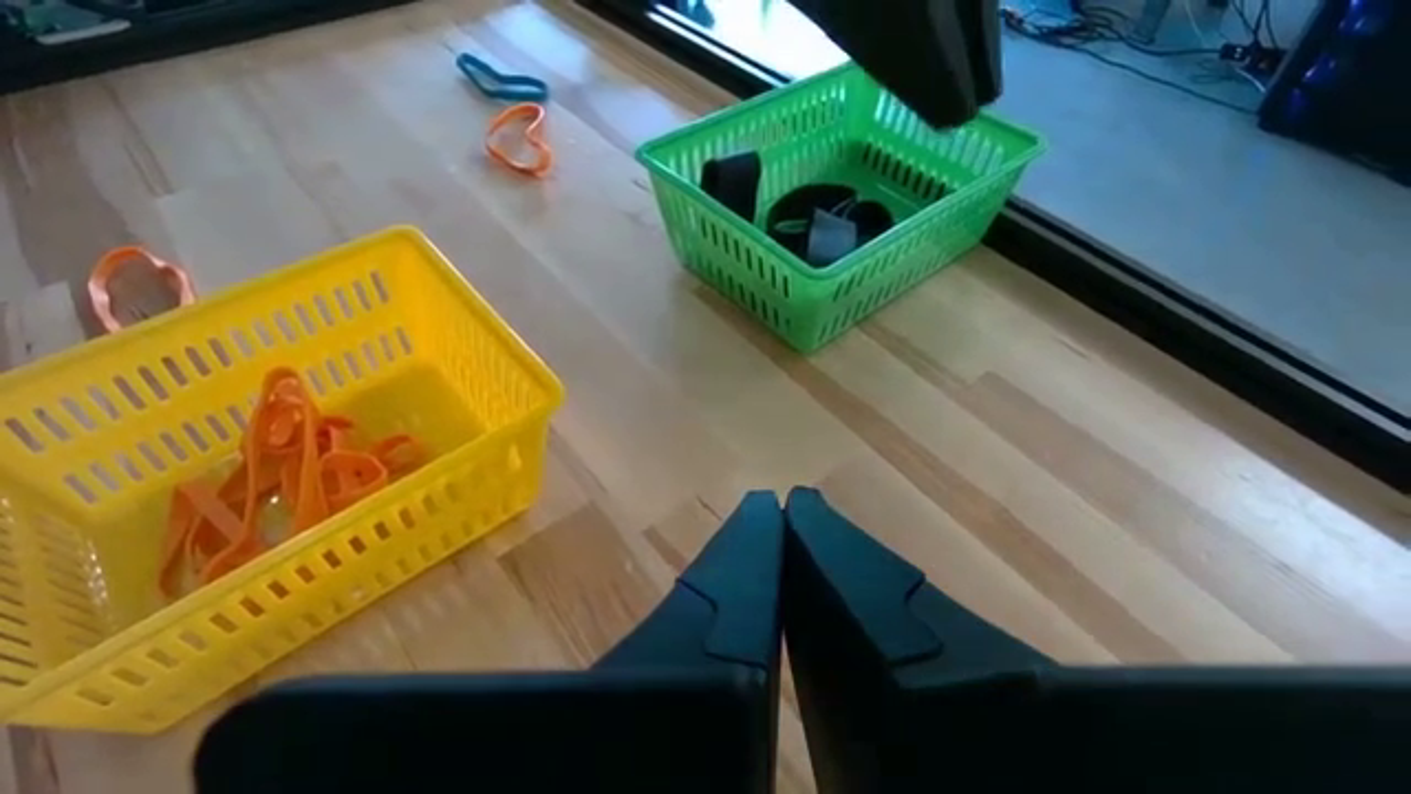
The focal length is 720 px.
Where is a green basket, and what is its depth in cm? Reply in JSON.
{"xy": [830, 131], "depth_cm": 37.5}
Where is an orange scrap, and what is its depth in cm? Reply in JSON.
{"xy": [300, 466], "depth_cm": 23.0}
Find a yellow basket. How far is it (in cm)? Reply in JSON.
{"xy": [124, 411], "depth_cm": 22.9}
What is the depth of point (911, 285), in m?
0.330
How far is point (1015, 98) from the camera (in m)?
2.258
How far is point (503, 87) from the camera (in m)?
0.449
